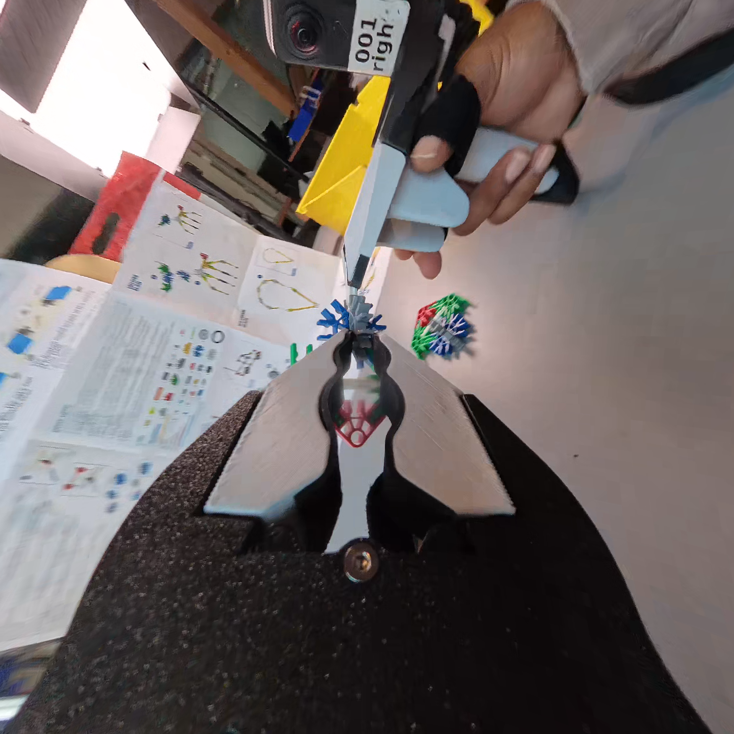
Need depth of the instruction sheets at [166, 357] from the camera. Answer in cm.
~40 centimetres
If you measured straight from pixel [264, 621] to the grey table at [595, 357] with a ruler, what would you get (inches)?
~8 inches
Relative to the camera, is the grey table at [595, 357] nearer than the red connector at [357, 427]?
nope
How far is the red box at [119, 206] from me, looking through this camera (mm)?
~445 millimetres
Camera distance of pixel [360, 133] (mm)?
~565 millimetres
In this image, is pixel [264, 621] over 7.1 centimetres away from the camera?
nope
